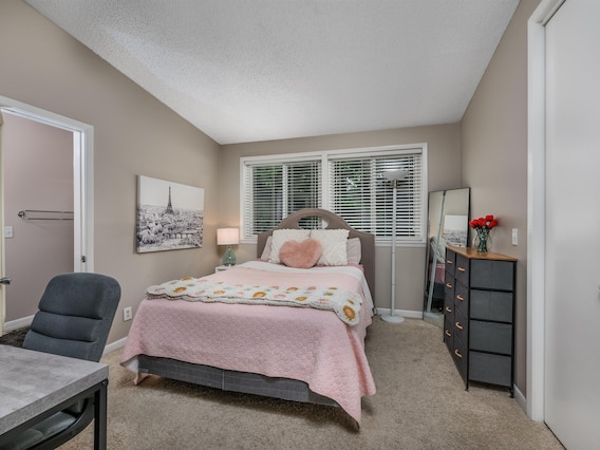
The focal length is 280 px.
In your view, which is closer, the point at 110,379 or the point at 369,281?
the point at 110,379

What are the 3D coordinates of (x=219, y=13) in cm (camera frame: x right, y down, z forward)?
(-57, -149, 198)

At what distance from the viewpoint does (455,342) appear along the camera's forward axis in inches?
91.6

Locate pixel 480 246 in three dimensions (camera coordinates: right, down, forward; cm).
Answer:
(148, 18, 228)

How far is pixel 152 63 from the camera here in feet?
8.54

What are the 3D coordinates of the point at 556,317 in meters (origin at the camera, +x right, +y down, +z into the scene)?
(1.44, 0.52, 1.56)

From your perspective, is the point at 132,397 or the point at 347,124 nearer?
the point at 132,397

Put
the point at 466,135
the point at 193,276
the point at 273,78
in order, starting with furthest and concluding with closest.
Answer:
the point at 193,276, the point at 466,135, the point at 273,78

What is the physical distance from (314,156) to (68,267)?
3.55 meters

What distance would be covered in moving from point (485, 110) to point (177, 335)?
3.16 meters

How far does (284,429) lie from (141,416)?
90 centimetres

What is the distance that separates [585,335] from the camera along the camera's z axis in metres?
1.31

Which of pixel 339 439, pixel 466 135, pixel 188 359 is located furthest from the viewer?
pixel 466 135

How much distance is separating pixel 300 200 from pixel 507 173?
2661mm

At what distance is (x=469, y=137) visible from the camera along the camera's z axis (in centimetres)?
309

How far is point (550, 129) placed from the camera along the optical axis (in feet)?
5.28

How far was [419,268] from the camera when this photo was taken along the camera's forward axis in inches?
144

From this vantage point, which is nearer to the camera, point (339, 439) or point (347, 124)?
point (339, 439)

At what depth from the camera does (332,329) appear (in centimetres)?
168

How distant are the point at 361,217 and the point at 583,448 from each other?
2.94 m

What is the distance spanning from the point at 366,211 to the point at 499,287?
219cm

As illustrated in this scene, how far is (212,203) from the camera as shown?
4303 millimetres

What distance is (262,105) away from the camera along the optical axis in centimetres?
322
